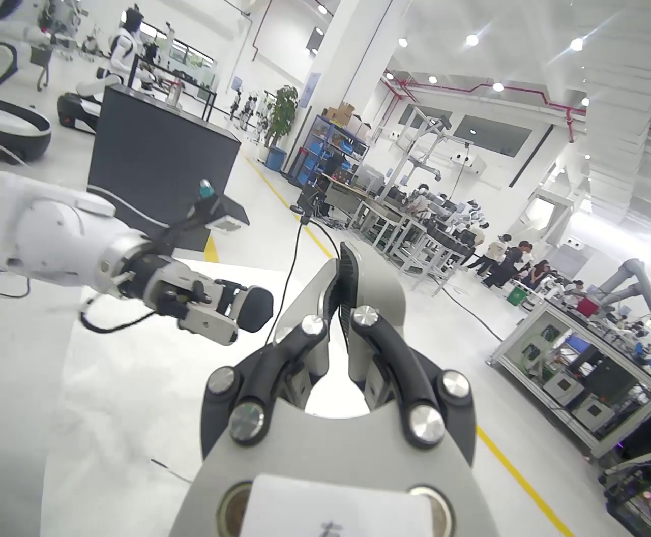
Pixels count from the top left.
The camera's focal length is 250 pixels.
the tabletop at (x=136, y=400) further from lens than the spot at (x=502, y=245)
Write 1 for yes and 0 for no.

0

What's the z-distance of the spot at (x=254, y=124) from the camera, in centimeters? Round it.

around 607 cm

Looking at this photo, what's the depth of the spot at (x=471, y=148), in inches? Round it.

around 234 in

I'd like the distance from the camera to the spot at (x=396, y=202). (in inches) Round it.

around 191 in

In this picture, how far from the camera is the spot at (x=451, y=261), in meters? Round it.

around 4.04 m

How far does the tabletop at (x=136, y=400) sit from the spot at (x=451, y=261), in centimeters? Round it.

around 439 cm

